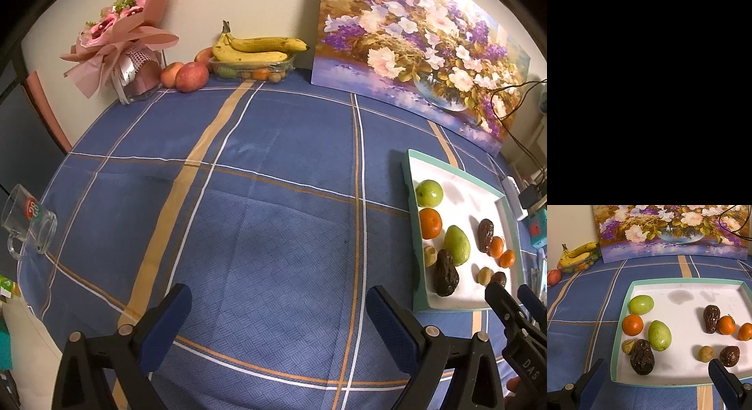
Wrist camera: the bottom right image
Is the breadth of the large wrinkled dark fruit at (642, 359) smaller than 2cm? no
